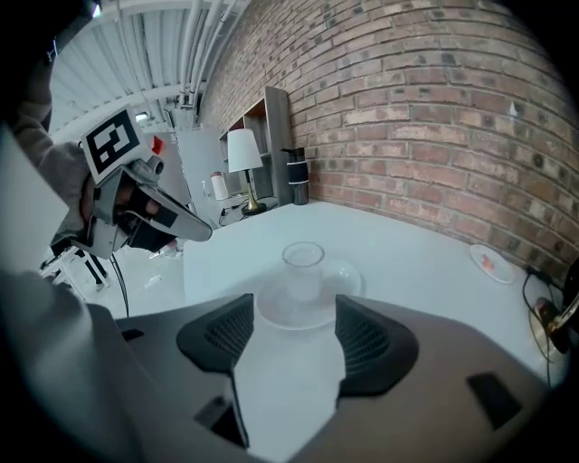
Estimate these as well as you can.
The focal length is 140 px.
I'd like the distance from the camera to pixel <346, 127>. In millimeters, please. 413 mm from the camera.
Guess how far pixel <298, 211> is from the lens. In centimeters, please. That's 55.7 cm.
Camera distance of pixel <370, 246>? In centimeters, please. About 30.6 cm.
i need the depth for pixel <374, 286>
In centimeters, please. Maybe 20.8 cm.
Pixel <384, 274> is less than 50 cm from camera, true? Yes.
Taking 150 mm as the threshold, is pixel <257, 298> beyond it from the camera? Yes.
